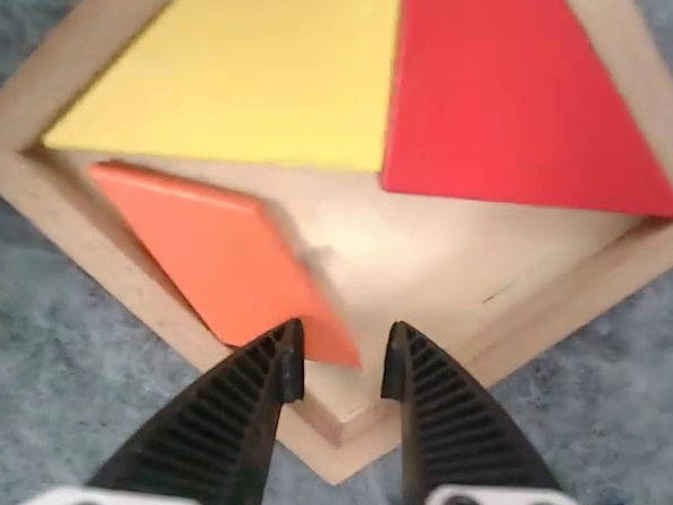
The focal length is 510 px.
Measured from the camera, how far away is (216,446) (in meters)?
0.09

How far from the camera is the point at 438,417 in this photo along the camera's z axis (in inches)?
3.69

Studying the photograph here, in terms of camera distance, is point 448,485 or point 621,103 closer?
point 448,485

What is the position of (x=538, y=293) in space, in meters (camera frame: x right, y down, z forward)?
(0.052, 0.010, 0.133)

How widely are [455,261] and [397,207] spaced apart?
2.1cm

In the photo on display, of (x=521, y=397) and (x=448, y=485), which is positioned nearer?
(x=448, y=485)

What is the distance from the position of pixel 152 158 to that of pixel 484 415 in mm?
89

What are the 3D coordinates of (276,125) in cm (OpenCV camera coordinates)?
(-1.3, -2.8, 11.3)

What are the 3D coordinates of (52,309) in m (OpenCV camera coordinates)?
(-0.072, 0.014, 0.131)

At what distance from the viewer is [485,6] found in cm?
10.4

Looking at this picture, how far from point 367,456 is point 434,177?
0.261 feet

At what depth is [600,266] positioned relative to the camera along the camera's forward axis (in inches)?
5.01

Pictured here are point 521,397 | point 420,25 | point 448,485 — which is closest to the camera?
point 448,485

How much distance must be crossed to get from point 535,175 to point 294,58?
5.9 centimetres

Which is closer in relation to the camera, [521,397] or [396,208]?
[396,208]

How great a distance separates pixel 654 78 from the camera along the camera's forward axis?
0.366 feet

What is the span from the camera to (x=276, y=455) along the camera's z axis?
15.1cm

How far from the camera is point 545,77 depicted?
0.11 m

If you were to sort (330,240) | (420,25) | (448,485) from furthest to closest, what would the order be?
1. (330,240)
2. (420,25)
3. (448,485)

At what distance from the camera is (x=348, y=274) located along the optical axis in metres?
0.13

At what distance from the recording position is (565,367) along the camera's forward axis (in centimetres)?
14.6

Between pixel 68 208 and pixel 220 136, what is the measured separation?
0.125 feet

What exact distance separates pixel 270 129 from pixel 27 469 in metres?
0.12
